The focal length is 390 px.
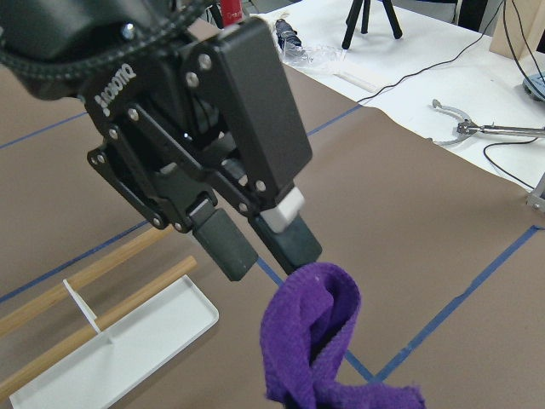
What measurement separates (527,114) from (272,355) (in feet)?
3.37

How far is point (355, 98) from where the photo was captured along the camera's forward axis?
104.9 cm

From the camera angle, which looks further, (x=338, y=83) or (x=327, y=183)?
(x=338, y=83)

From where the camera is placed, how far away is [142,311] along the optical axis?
1.732 feet

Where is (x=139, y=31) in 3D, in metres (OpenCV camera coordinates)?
(-0.053, -0.068, 0.155)

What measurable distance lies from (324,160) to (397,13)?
97.5 cm

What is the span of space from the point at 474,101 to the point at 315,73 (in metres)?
0.43

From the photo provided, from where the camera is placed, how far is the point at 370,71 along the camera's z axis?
3.726 feet

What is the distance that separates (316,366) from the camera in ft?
0.56

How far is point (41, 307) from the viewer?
399mm

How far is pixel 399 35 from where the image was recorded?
1.26m

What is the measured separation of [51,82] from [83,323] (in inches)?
17.58

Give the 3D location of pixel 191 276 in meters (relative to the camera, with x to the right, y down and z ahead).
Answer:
(-0.118, 0.105, 0.564)

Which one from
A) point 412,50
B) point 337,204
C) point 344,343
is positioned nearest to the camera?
point 344,343

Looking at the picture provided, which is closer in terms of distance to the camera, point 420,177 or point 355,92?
point 420,177

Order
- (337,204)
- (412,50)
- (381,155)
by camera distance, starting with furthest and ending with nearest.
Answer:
(412,50) > (381,155) > (337,204)

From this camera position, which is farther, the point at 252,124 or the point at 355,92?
the point at 355,92

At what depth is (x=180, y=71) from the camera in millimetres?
157

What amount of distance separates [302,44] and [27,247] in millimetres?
1008

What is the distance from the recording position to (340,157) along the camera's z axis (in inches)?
28.41

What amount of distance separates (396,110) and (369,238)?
52.6cm

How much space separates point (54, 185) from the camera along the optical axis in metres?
0.73

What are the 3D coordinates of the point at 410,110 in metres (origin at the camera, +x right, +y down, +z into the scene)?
(0.345, -0.233, 0.990)
